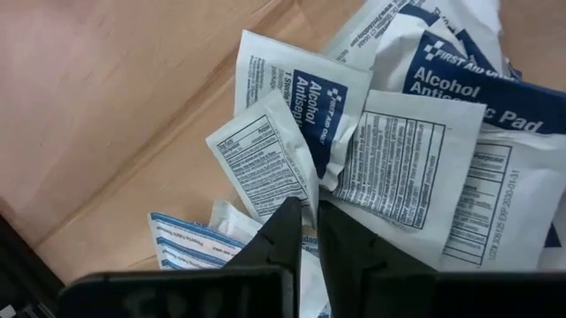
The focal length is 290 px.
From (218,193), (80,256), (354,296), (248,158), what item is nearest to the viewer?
(354,296)

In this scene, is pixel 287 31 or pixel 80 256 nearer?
pixel 287 31

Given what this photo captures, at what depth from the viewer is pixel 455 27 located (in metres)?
0.071

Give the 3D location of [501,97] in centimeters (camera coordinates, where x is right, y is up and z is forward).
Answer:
(5.4, 1.6, 7.1)

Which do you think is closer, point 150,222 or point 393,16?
point 393,16

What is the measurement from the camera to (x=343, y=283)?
0.240 ft

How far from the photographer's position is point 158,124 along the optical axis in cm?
13.6

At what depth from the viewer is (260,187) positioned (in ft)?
0.383

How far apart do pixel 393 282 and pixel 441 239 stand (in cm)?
5.0

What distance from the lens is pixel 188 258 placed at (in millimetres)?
148

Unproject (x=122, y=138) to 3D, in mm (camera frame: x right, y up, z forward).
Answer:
(-86, 13, 151)

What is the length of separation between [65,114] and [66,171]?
0.157 ft

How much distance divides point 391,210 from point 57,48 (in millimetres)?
173

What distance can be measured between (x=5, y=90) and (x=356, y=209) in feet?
0.733

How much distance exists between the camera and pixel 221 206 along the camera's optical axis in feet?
0.429

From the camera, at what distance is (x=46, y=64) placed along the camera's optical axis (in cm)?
15.1

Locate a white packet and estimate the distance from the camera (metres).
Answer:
(264, 168), 0.112 metres

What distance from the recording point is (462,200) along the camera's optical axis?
0.277 ft
